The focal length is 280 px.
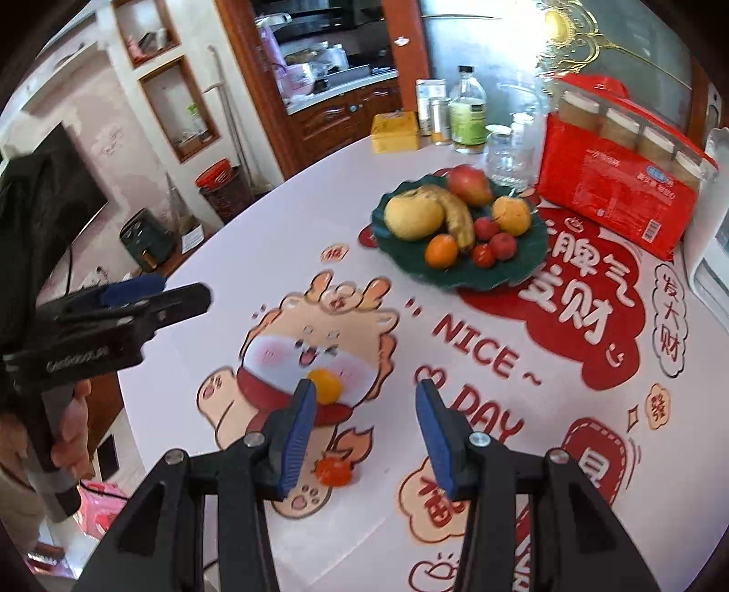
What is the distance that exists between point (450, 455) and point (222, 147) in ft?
5.60

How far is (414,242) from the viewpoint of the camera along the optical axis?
13.98 inches

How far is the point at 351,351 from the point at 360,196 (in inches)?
11.56

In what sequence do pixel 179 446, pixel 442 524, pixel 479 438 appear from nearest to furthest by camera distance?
pixel 479 438
pixel 442 524
pixel 179 446

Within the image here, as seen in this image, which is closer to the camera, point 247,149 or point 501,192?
point 501,192

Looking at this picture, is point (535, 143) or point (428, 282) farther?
point (535, 143)

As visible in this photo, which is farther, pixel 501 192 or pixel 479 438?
pixel 501 192

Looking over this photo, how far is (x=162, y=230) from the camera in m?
1.16

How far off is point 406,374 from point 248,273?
28.0 cm

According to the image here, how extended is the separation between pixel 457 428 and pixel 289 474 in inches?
2.24

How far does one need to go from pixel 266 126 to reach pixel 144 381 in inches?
47.03

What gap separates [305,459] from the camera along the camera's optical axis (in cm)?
23.3

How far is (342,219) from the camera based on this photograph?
0.42 metres

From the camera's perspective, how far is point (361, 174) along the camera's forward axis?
50.0 centimetres

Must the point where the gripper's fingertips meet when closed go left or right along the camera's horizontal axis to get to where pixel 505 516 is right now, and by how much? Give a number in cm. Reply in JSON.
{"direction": "right", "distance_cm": 3.2}

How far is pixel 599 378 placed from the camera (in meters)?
0.21

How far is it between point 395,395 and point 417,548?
5.89 inches

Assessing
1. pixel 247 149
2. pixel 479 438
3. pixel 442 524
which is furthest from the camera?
pixel 247 149

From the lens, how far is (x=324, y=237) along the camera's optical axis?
0.41m

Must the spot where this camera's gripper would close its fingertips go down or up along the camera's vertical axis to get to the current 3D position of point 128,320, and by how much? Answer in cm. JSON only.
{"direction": "up", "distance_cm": 3.3}

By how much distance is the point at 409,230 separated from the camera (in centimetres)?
32.4

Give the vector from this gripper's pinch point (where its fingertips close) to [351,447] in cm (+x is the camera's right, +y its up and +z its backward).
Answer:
(-1.4, -8.6, -10.4)

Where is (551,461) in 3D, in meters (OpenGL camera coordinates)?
(0.057, -0.046, -0.063)

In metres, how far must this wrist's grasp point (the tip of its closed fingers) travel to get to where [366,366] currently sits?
0.15

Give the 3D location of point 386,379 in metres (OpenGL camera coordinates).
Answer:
(0.020, -0.064, -0.266)

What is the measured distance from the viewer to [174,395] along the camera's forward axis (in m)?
0.30

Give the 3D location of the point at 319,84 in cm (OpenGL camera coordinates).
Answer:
(-24.8, 122.3, -109.7)
